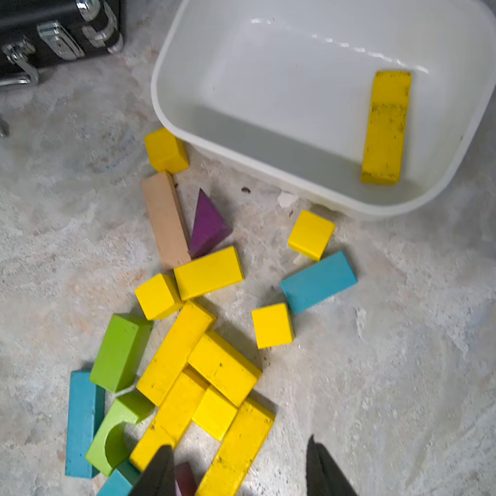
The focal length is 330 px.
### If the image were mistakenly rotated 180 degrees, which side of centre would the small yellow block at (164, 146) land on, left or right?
right

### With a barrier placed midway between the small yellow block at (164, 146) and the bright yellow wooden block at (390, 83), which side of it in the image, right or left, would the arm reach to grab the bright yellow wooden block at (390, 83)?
right

